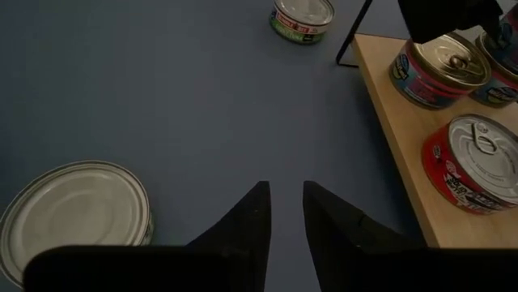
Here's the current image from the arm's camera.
**Question:** From the tips of the fingers, how far forward along the approach axis is the red-sided tin located at (470, 150) in cm? Digits only.
**Answer:** 10.7

**Question:** What lateral correction lines the TCP up with the red-sided tin located at (470, 150) in cm? Digits only. Positive means right.
**Answer:** 16.3

